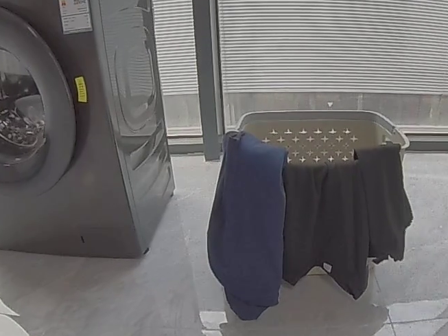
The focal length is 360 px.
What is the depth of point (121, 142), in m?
0.801
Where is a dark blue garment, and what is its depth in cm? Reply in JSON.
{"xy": [246, 227], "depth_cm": 73.0}
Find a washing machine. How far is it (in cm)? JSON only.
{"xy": [27, 33], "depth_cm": 60.9}
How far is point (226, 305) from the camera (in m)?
0.816
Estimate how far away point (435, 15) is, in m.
1.375
